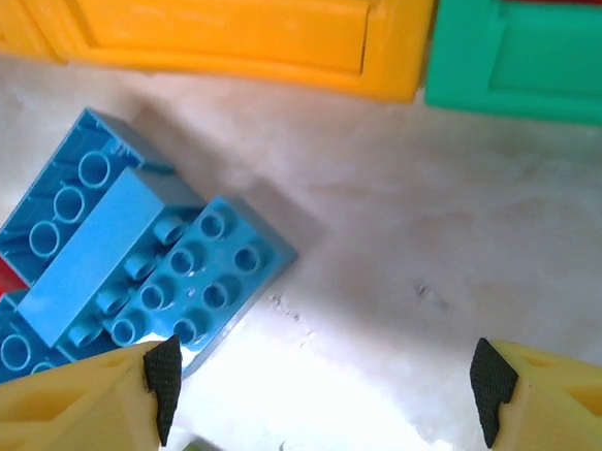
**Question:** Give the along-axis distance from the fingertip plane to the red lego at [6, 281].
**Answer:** 6.3 centimetres

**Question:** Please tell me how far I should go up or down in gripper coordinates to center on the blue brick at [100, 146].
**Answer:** 2.8 centimetres up

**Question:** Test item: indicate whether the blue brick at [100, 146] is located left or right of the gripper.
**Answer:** left

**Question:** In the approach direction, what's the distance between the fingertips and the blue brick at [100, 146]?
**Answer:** 7.7 centimetres

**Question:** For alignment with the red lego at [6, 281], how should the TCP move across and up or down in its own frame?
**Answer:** 12.6 centimetres to the left, 2.4 centimetres down

